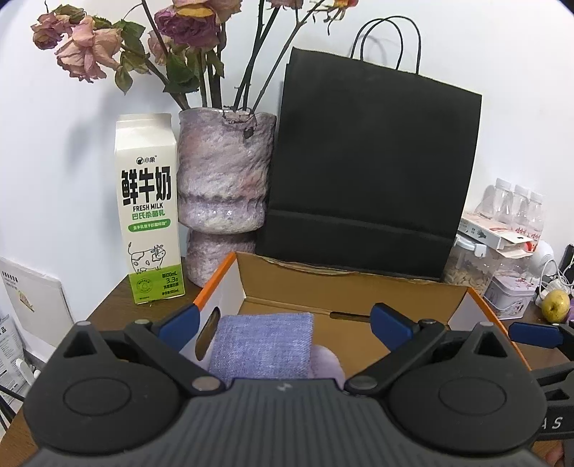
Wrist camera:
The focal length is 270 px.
(1) how far behind the point at (306, 167), depth-wise, is the point at (257, 85)?
Solution: 5.2 cm
(2) distance from the point at (373, 30) to the folded purple-blue cloth at pixel (264, 345)?
Solution: 45.2 cm
(3) closest to cam between the folded purple-blue cloth at pixel (264, 345) and the point at (388, 229)?
Solution: the folded purple-blue cloth at pixel (264, 345)
(4) Which one is more distant from the lens: the point at (89, 418) or the point at (205, 66)?
Solution: the point at (205, 66)
(5) The point at (373, 30) is how far from the camera?
Solution: 30.5 cm
(6) Report the depth value at the point at (206, 161).
Solution: 27.6 cm
(7) Q: distance between the point at (89, 418) and the point at (306, 167)?
Solution: 29.2 cm
(8) Can you estimate how far the point at (388, 229) is from the point at (205, 66)?
Solution: 28.4 cm
